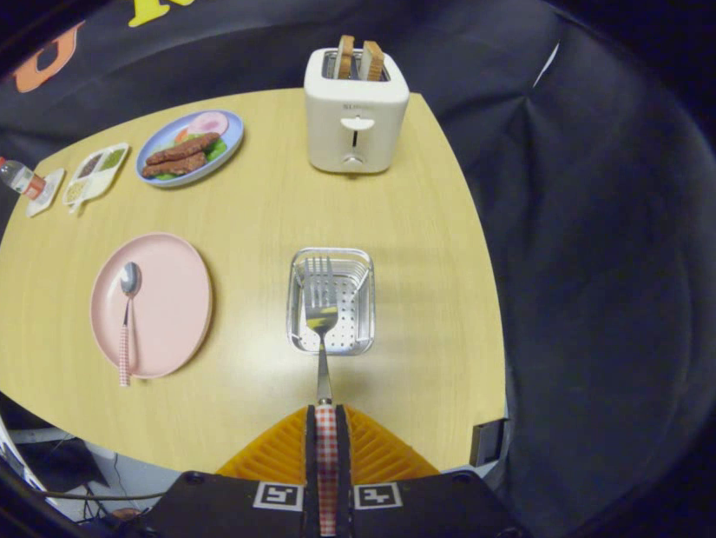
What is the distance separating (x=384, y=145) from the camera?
0.338 metres

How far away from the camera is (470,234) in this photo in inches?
15.86

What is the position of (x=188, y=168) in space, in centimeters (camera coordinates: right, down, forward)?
(-25.0, -18.2, 34.0)

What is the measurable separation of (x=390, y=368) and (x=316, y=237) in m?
0.214

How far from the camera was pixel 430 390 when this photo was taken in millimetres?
312

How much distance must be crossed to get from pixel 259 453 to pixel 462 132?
3.342 feet

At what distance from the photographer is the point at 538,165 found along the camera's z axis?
0.646 m

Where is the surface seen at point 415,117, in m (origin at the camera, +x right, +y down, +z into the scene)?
(0.124, -0.360, 0.489)

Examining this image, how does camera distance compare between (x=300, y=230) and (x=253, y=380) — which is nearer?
(x=253, y=380)

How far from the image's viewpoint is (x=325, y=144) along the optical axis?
33.4 cm

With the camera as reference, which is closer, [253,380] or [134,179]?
[253,380]

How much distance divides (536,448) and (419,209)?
3.696 feet

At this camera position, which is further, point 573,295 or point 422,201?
point 573,295

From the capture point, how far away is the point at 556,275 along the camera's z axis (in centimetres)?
70.1

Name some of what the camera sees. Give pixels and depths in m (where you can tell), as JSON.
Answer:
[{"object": "wire cutlery holder", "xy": [331, 302]}, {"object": "spoon", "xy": [128, 317], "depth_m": 0.272}, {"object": "pink plate", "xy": [175, 308], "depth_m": 0.301}, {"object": "counter", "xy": [258, 222], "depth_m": 0.364}]

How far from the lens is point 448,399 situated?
0.309 metres

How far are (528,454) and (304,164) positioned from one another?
1.362 meters

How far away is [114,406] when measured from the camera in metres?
0.236
